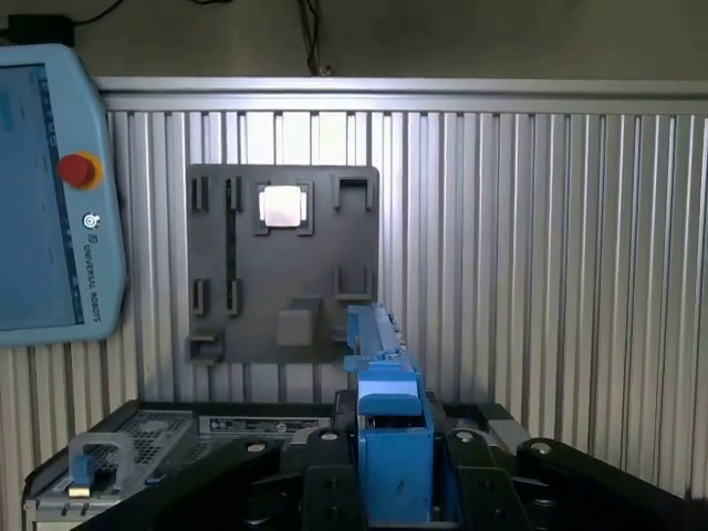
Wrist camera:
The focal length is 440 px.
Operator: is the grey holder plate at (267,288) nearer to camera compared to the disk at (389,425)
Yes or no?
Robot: no
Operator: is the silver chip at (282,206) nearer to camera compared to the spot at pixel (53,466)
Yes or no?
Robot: no
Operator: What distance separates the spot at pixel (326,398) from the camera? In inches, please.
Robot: Depth: 19.3 in.
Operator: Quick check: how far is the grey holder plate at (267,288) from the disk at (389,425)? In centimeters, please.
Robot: Roughly 37.2 cm in a straight line.
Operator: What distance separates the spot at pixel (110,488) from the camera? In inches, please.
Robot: 13.1 in, roughly.
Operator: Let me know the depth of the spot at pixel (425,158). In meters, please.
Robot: I'd say 0.478 m.
